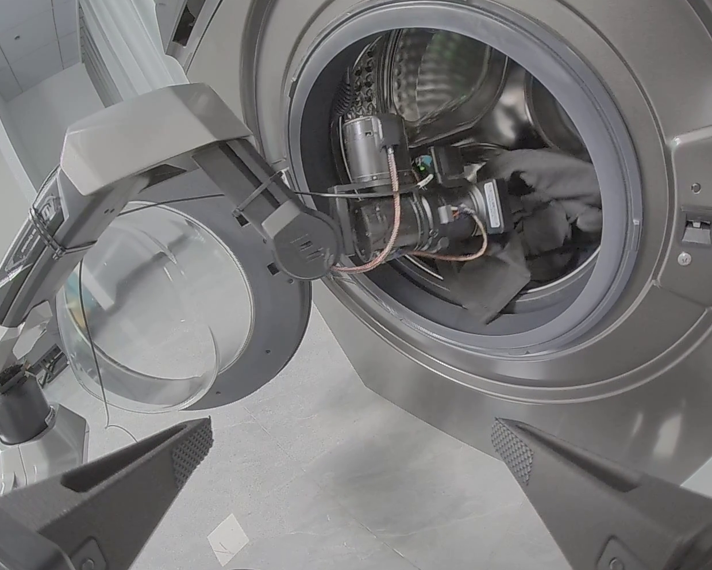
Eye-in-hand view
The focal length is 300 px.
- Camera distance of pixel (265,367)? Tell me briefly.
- Its depth is about 17.9 inches.
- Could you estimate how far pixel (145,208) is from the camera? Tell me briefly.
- Close to 12.2 inches.
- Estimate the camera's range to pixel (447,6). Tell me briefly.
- It's 4.6 inches away.
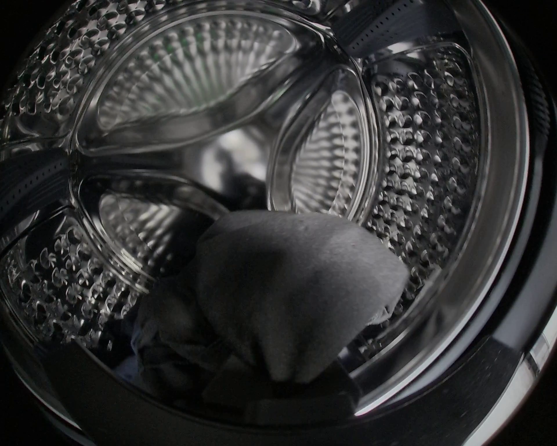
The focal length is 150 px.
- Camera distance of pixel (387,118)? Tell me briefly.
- Its depth is about 7.3 inches.
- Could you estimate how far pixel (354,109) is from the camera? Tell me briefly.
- Close to 7.9 inches.
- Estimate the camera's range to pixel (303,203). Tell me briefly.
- It's 8.8 inches away.
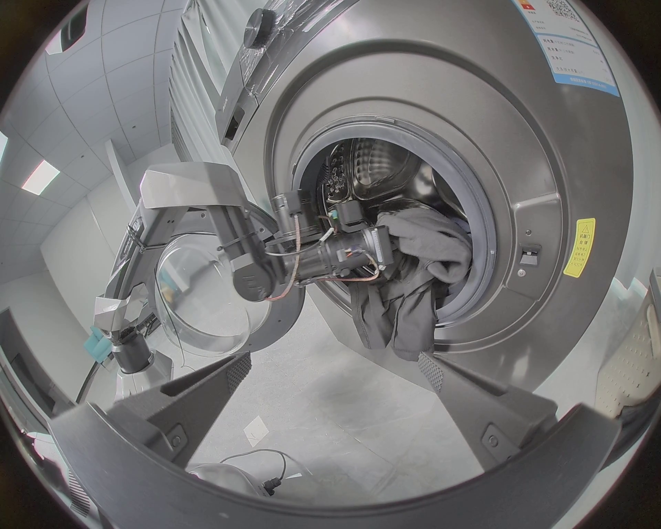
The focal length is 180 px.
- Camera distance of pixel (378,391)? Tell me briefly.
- Its depth is about 18.1 inches.
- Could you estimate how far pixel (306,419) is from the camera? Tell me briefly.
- Close to 17.7 inches.
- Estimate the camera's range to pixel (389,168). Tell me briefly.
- It's 17.0 inches away.
